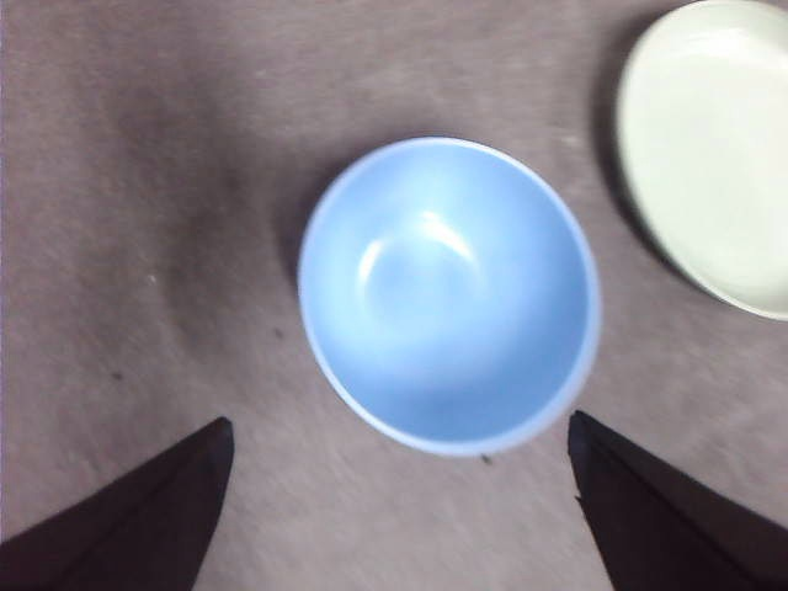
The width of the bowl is 5.4in.
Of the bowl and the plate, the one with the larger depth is the plate.
